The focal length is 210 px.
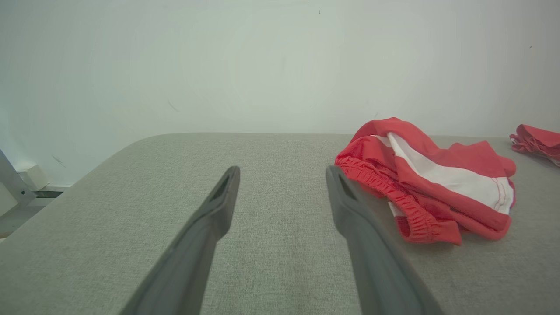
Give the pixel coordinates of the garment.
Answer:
[426,193]

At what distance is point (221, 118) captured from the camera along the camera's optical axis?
2.033ft

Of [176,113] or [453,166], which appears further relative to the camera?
[176,113]

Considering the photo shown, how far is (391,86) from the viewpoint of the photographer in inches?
22.40

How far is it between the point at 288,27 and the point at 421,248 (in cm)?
52.9

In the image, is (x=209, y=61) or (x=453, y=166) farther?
(x=209, y=61)

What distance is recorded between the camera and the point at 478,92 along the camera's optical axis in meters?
0.569

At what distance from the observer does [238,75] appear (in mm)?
561

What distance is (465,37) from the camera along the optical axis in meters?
0.506

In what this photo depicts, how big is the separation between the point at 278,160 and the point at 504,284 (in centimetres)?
29.2

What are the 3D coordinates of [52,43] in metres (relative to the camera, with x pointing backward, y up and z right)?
(-0.518, 0.333, -0.609)

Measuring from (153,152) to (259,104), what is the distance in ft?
1.009

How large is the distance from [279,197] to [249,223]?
5.3cm

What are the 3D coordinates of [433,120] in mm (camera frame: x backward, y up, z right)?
(-612, 141, 446)

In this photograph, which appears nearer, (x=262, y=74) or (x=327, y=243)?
(x=327, y=243)

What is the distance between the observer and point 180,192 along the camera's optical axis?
0.286 metres

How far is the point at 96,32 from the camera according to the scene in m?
0.510

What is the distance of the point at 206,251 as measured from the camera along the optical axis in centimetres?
7.0
